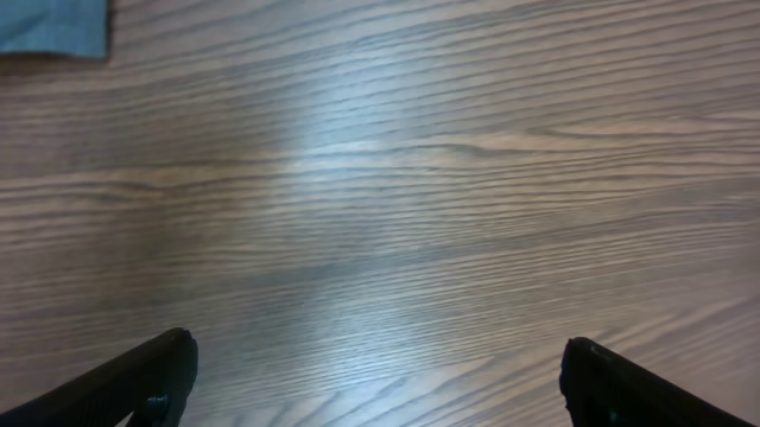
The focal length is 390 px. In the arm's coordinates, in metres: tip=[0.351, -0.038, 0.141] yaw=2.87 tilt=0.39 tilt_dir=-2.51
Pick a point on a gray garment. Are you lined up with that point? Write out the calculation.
Gray garment: at (45, 25)
Spot straight below the gripper: (320, 232)
Gap right in the image ≈ -0.114 m
Gap up in the image ≈ 0.100 m
Image right, in the arm's axes = (cos(yaw), sin(yaw)) = (cos(2.87), sin(2.87)) = (-0.963, 0.268)
Image up, in the arm's axes = (-sin(yaw), cos(yaw)) = (-0.268, -0.963)
Move = gap right · image right + gap up · image up = -0.114 · (-0.963, 0.268) + 0.100 · (-0.268, -0.963) = (0.083, -0.127) m
Target = tip + move = (0.351, -0.038) + (0.083, -0.127) = (0.434, -0.165) m
Length of the move = √(0.083² + (-0.127)²) = 0.152 m
Lined up (within 0.02 m)? 0.152 ≥ 0.02, so no
